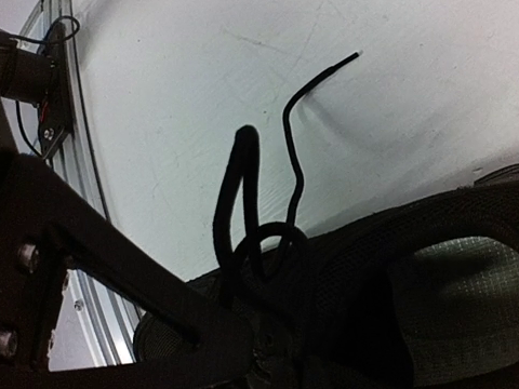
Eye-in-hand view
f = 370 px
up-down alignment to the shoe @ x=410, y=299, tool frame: down 2.3 cm
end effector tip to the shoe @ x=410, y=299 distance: 6.9 cm
